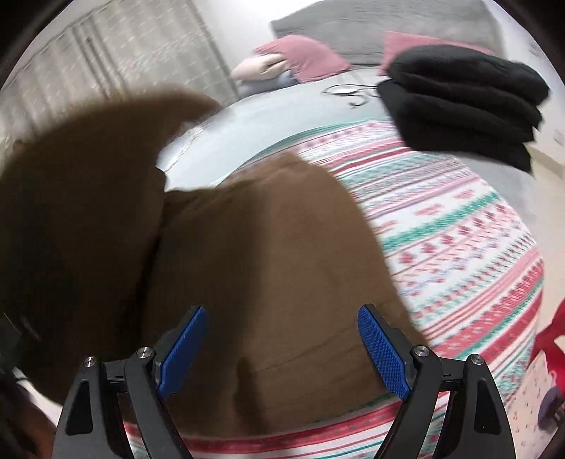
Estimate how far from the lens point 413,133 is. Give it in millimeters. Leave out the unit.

291

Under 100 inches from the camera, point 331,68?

yes

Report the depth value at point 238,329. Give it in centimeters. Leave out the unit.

16.0

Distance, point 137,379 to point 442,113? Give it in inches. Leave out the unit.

17.6

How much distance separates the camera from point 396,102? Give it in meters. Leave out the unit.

0.304

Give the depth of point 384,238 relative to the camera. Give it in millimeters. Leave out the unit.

209

